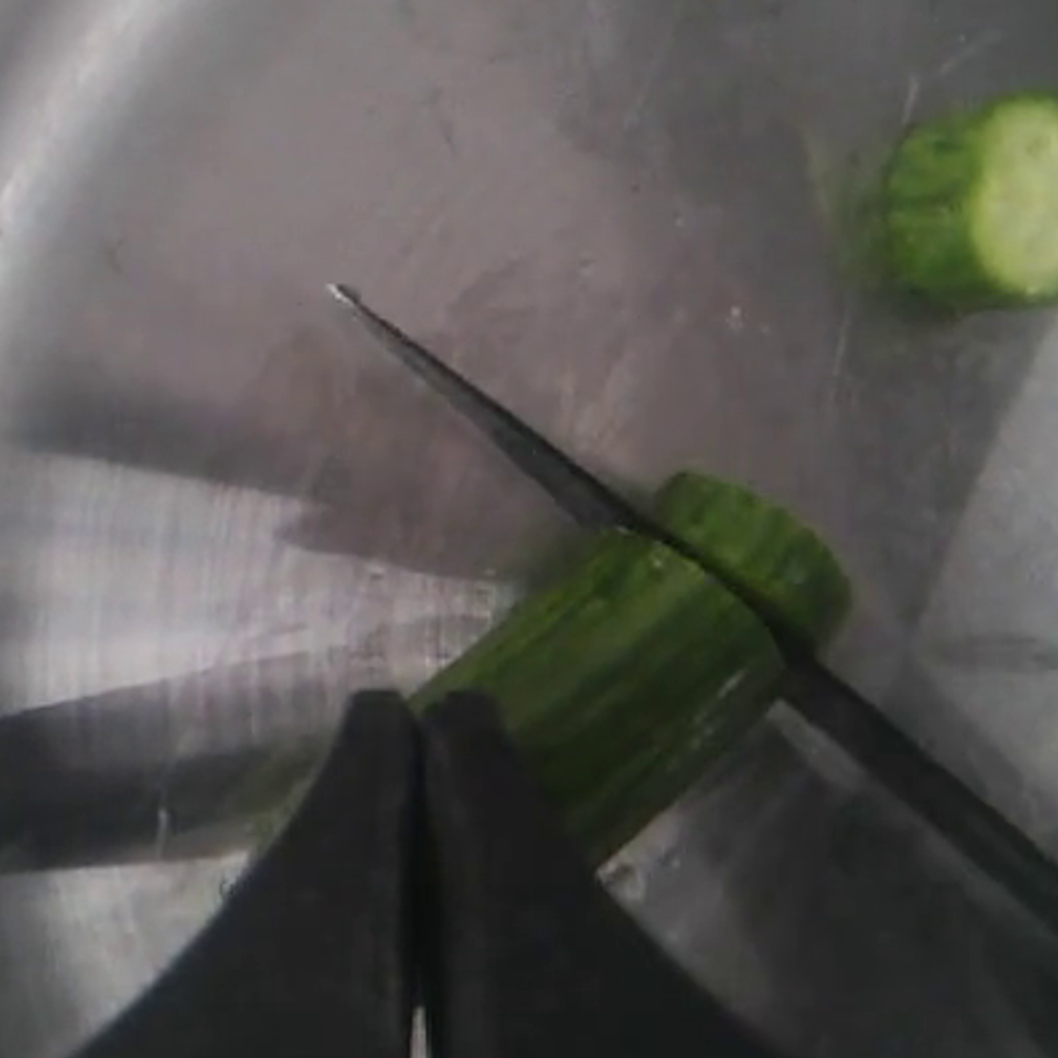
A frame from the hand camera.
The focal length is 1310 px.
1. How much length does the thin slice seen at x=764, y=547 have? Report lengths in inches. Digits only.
0.9
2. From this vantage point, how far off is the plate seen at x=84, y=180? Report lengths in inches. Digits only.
5.8
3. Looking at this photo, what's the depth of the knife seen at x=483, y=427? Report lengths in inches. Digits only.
6.0
